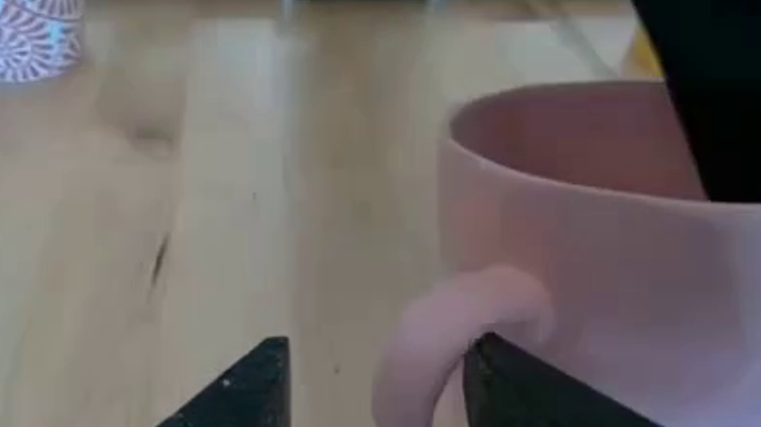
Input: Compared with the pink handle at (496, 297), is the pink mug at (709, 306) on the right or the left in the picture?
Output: right
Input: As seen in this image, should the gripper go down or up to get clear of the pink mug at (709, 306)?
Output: down
